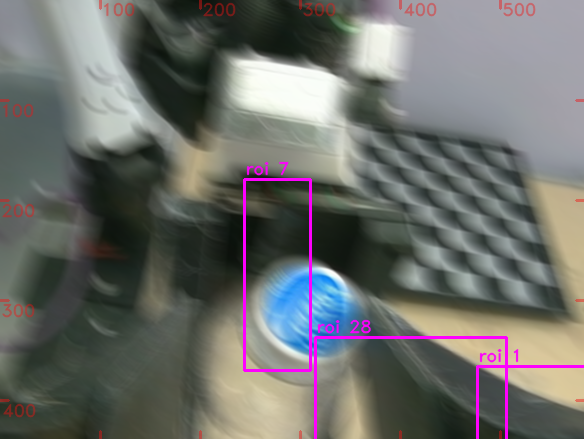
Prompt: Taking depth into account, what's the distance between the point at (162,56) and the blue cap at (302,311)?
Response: around 8.5 inches

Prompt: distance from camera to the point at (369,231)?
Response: around 8.4 inches

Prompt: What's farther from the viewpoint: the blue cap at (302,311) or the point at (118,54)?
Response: the point at (118,54)

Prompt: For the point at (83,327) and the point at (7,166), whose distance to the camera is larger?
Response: the point at (7,166)

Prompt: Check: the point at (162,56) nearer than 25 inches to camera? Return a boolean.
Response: true

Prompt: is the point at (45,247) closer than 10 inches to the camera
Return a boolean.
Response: false

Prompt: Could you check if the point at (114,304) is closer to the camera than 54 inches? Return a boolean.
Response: true

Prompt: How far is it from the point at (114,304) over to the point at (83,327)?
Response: around 1.5 inches

